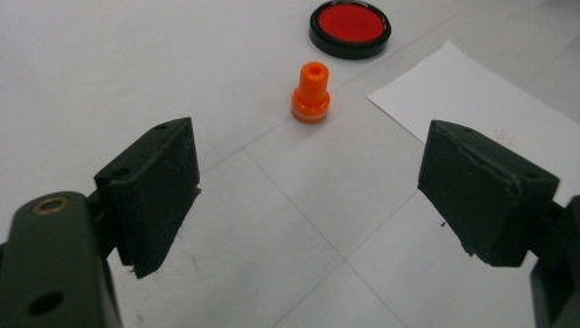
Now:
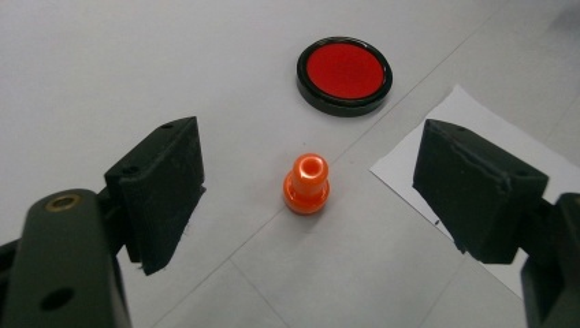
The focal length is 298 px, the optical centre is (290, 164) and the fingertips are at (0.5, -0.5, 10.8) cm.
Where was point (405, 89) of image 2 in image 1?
[403, 43]
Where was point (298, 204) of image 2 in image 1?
[303, 110]
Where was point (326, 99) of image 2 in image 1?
[334, 42]
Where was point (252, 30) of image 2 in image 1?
out of view
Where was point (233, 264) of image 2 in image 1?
[246, 153]
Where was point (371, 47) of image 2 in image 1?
[374, 7]
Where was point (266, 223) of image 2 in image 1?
[275, 127]
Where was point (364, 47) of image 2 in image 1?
[368, 6]
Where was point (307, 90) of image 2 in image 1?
[317, 36]
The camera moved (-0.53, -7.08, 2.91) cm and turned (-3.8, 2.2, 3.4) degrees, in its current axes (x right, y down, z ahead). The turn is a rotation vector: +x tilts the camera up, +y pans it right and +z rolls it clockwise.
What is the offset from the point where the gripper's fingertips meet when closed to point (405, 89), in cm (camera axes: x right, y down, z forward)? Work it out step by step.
Match in image 1: (403, 43)
Lens distortion: small
With the camera's turn undone = (403, 43) rotated by (3.8, -2.2, -3.4) degrees = (385, 15)
Parallax in y = 15 − 89 = -74 px
Pixels from centre = 15 − 164 = -149 px
Depth = (focal length × move down − pixels from centre × move ahead) / parallax = (298 × (-7.08) − (-149) × 2.91) / (-74) = (-2109.84 − (-433.59)) / (-74) = -1676.25 / (-74) = 22.7 cm
Right of the camera = (x − centre x) × depth / focal length = (405 − 290) × 22.7 / 298 = 8.8 cm
Down from the camera = (y − centre y) × depth / focal length = (89 − 164) × 22.7 / 298 = -5.7 cm
Offset = (right, down, depth) − fingertips = (8.8, -5.7, 22.7) − (0.5, -0.5, 10.8) = (8.3, -5.2, 11.9) cm
Between the fingers? no
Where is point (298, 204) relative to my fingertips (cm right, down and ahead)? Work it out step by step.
Match in image 1: (303, 110)
Lens distortion: small
With the camera's turn undone = (303, 110) rotated by (3.8, -2.2, -3.4) degrees = (288, 89)
Parallax in y = 89 − 204 = -115 px
Pixels from centre = 89 − 164 = -75 px
Depth = (focal length × move down − pixels from centre × move ahead) / parallax = (298 × (-7.08) − (-75) × 2.91) / (-115) = (-2109.84 − (-218.25)) / (-115) = -1891.59 / (-115) = 16.4 cm
Right of the camera = (x − centre x) × depth / focal length = (298 − 290) × 16.4 / 298 = 0.4 cm
Down from the camera = (y − centre y) × depth / focal length = (204 − 164) × 16.4 / 298 = 2.2 cm
Offset = (right, down, depth) − fingertips = (0.4, 2.2, 16.4) − (0.5, -0.5, 10.8) = (-0.1, 2.7, 5.6) cm
Between the fingers? no
